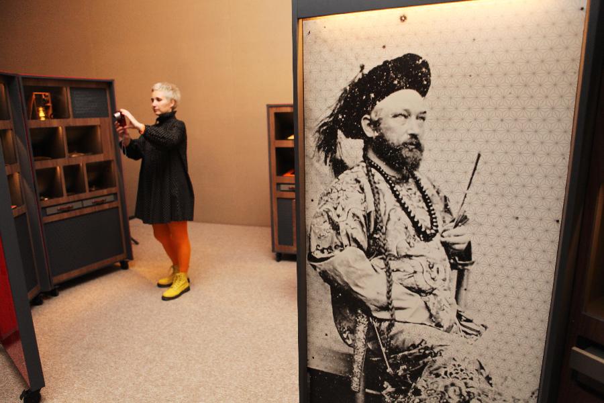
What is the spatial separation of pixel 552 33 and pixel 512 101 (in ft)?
0.50

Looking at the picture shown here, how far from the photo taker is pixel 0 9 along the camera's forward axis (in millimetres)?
6215

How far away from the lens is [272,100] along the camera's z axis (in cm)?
511

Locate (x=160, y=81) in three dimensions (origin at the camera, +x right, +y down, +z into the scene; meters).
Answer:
(-1.82, -1.53, 5.61)

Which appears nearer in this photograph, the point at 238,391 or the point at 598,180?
the point at 598,180

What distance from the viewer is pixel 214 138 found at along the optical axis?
5453mm

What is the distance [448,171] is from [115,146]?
11.3 feet

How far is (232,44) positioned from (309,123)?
4.33m

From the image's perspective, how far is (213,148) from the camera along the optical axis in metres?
5.49

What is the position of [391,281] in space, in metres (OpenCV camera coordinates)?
(0.24, 0.22, 1.20)

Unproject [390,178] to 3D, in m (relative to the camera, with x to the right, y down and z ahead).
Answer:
(0.23, -0.06, 1.15)

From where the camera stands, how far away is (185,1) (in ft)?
17.2

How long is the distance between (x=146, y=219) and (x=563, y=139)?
9.45ft

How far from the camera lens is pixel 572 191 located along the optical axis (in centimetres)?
94

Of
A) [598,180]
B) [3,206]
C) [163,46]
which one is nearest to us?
[598,180]

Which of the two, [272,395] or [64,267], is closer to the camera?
[272,395]

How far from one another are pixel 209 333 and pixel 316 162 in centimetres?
210

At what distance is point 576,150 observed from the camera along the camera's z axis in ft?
3.05

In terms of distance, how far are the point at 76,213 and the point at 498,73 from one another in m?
3.52

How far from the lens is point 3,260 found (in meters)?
2.26

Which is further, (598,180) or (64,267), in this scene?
(64,267)

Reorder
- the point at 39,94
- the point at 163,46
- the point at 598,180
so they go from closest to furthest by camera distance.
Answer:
the point at 598,180, the point at 39,94, the point at 163,46

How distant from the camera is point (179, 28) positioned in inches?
210
